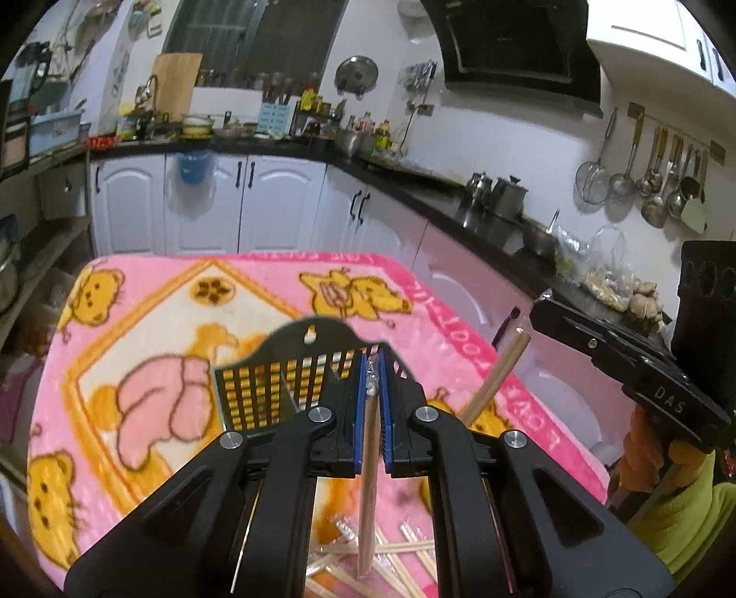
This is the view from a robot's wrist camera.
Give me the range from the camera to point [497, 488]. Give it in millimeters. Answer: Roughly 59 millimetres
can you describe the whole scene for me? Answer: this is a kitchen with white cabinets, a dark countertop and a black range hood, seen from behind a black gripper. in front is a surface covered in pink cloth with yellow cartoon animals, holding a dark green slotted basket and some loose sticks. a second gripper is held by a hand in a green sleeve on the right.
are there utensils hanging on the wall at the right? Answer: yes, several hang there
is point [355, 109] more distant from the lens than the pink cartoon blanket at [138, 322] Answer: Yes
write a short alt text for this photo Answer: a black gripper holds a wooden stick over a table with a pink cartoon cover in a kitchen.
